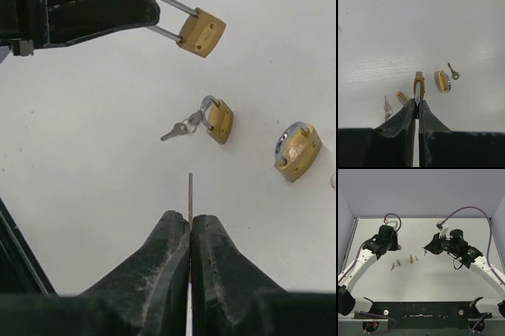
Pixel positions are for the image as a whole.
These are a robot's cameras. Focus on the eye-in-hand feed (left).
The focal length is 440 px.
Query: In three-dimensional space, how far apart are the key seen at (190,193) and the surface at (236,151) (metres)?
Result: around 0.063 m
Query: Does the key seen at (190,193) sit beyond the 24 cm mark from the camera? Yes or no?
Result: yes
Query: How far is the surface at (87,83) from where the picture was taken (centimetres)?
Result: around 58.3 cm
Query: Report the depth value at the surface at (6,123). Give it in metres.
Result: around 0.637 m
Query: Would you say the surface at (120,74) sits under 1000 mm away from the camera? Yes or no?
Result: yes
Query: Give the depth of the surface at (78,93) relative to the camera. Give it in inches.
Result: around 23.1 in
